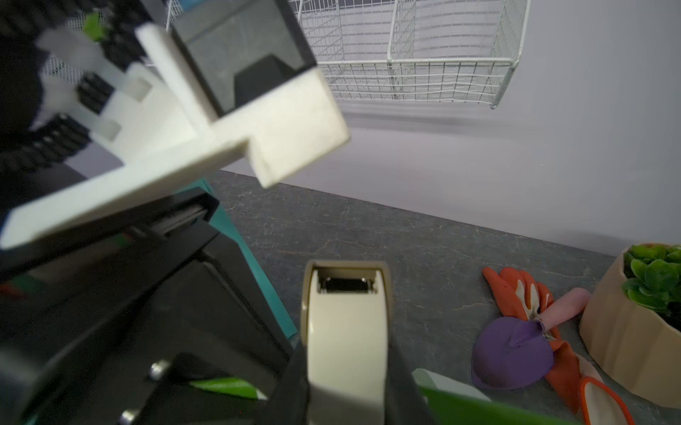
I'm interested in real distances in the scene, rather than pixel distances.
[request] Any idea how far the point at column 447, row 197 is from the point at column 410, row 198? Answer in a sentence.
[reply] The straight-line distance between the point at column 447, row 197 and the point at column 410, row 198 is 7.0cm.
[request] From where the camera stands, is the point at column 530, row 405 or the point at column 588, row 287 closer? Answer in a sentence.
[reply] Looking at the point at column 530, row 405 and the point at column 588, row 287, what sits nearer the lens is the point at column 530, row 405.
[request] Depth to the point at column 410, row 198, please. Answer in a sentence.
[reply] The z-distance from the camera to the point at column 410, row 198 is 50.1cm.
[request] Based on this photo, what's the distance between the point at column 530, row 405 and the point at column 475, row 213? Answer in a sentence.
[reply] Measured point to point, the point at column 530, row 405 and the point at column 475, row 213 are 27.8cm apart.
